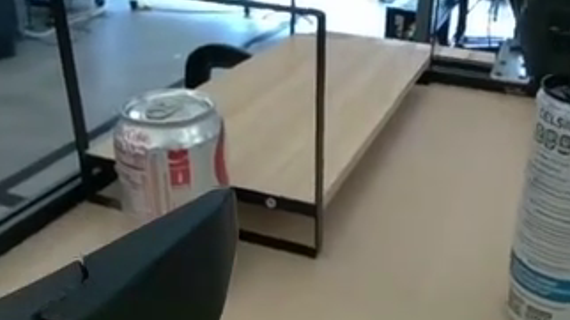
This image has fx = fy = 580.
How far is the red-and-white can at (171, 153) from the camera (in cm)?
35.7
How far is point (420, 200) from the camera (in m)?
0.542
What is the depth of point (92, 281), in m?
0.068
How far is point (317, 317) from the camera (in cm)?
39.5
